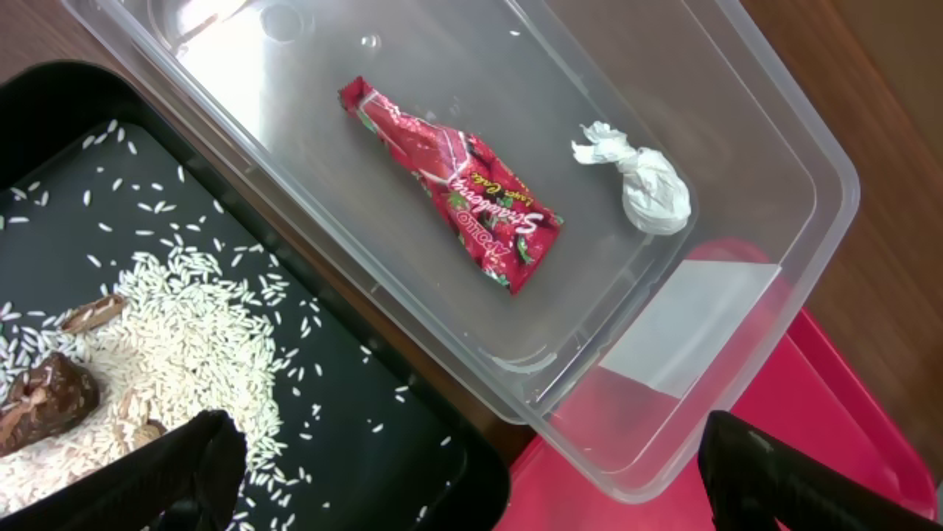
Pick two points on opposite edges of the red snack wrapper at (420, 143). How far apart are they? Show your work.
True size ≈ 13.5 cm
Edges: (355, 78), (539, 263)
Apparent size = sqrt((539 - 355)^2 + (263 - 78)^2) = 261 px
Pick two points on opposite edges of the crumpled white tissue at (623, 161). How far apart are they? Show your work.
True size ≈ 7.7 cm
Edges: (592, 125), (681, 227)
Apparent size = sqrt((681 - 592)^2 + (227 - 125)^2) = 135 px
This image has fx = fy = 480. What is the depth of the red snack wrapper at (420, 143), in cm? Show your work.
Distance = focal length * true size / apparent size = 480 * 13.5 / 261 = 24.8 cm
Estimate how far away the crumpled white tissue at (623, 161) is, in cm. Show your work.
Distance = focal length * true size / apparent size = 480 * 7.7 / 135 = 27.4 cm
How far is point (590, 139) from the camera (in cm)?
27.9
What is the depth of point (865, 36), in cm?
36.6
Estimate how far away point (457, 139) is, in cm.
25.2
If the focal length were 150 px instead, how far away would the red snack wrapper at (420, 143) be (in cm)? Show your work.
Distance = focal length * true size / apparent size = 150 * 13.5 / 261 = 7.8 cm
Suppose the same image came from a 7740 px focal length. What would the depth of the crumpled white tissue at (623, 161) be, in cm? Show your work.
Distance = focal length * true size / apparent size = 7740 * 7.7 / 135 = 441.5 cm
